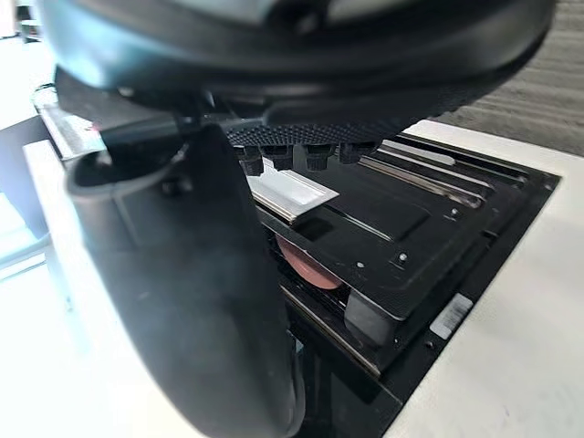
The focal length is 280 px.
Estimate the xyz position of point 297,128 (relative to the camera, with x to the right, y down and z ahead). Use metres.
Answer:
(0.000, -0.025, 0.072)

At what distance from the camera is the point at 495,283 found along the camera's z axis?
0.879 ft

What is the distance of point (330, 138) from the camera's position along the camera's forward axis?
0.080 meters

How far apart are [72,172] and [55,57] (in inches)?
0.73

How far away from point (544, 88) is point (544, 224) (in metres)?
0.339

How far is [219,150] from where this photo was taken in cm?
5.6

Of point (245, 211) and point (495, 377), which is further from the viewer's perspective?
point (495, 377)

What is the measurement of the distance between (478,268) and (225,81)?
315mm

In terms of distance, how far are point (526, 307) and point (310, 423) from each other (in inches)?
8.52

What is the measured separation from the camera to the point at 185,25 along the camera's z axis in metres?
0.038

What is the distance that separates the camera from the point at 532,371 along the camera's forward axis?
7.92 inches

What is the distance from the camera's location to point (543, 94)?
1.664 feet

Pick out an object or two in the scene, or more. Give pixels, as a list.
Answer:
- round pink dish (306, 260)

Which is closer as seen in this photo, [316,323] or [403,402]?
[403,402]

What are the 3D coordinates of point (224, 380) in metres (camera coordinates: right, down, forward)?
(-0.016, 0.035, 0.061)

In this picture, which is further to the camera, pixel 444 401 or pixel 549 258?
pixel 549 258

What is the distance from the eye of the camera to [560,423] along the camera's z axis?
0.565 feet

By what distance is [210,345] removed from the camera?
0.058 metres
